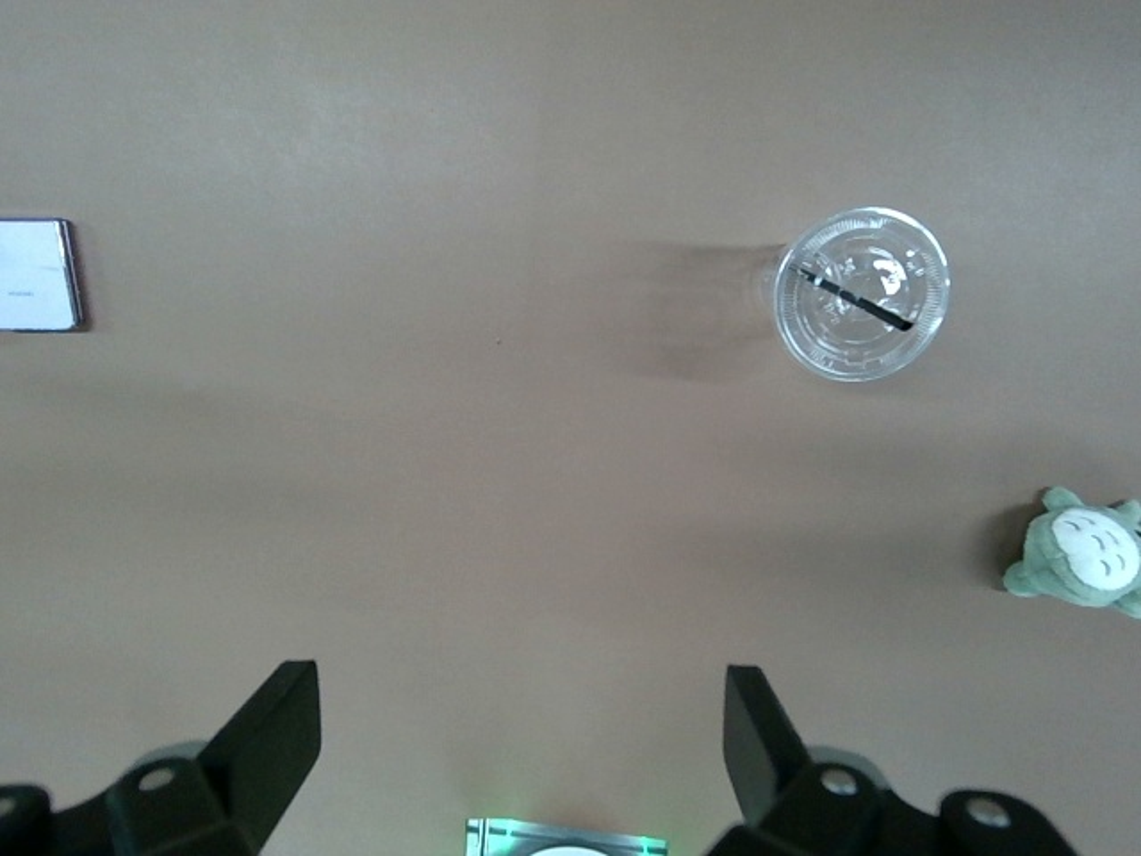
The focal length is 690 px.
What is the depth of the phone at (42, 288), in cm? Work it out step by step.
Actual size ≈ 9.0 cm
Edges: (42, 218), (42, 332)
Size in the image = 332 - 218 = 114 px
Depth = focal length · actual size / size in the image = 690 · 9.0 / 114 = 54.5 cm
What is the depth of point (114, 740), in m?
0.666
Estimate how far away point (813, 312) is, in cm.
39.5
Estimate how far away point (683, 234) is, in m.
0.520
